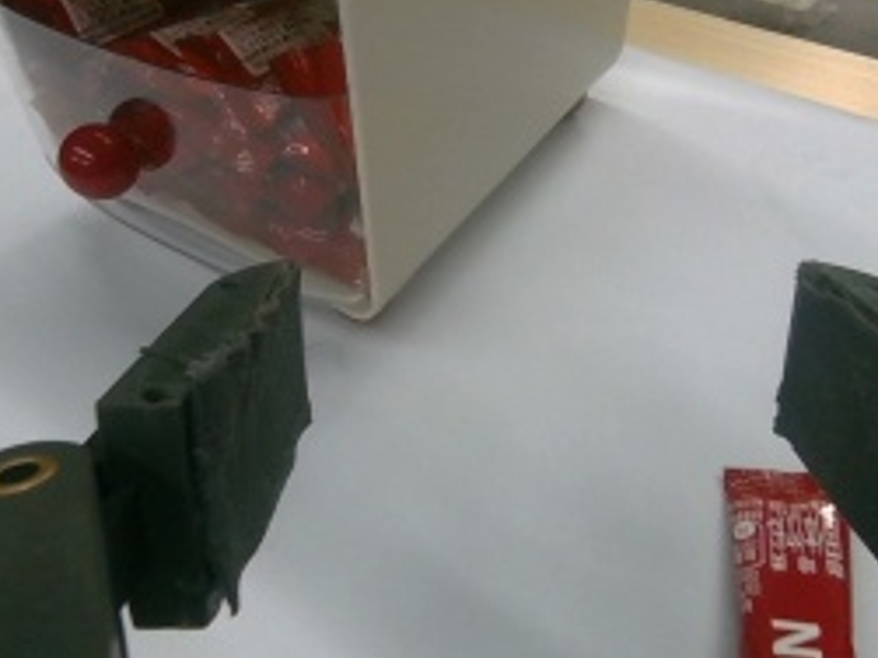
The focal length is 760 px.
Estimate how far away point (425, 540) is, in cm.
16.7
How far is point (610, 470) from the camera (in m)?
0.181
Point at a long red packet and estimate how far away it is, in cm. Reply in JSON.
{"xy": [788, 526], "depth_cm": 15.9}
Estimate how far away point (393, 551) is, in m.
0.165
